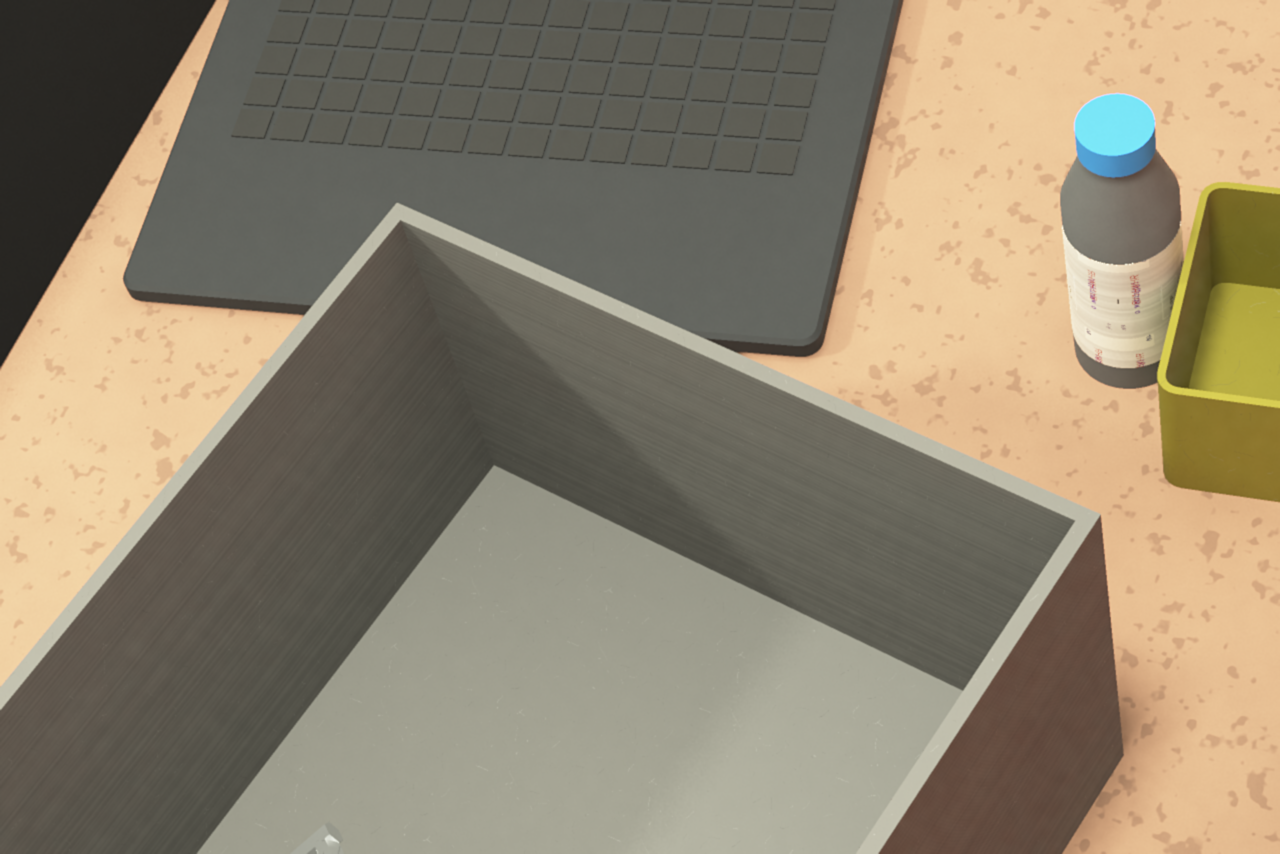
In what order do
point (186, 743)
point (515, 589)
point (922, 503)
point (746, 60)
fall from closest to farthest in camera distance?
1. point (922, 503)
2. point (186, 743)
3. point (515, 589)
4. point (746, 60)

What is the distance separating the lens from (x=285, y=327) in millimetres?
1356

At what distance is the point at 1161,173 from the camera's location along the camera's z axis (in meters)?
1.175

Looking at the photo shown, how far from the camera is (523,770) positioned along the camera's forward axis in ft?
3.957

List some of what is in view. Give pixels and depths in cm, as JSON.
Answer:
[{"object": "laptop", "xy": [532, 151], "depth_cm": 137.2}]

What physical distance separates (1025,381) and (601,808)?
0.832ft

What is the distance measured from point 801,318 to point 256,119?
28.6 centimetres

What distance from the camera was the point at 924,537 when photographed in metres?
1.107

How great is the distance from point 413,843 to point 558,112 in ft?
1.178

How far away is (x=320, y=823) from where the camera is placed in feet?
3.965

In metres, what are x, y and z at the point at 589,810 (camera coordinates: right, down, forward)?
(-0.019, 0.148, 1.191)

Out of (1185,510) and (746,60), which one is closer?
(1185,510)

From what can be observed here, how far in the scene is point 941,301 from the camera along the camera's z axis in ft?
4.273

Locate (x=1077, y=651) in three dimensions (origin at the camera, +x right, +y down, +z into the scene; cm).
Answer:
(15.1, 7.8, 106.8)

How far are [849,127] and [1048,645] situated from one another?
1.230 ft

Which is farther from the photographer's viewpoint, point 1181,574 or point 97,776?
point 1181,574

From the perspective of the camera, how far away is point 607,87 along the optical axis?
1386 mm

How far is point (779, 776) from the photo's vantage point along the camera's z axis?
1.185 meters
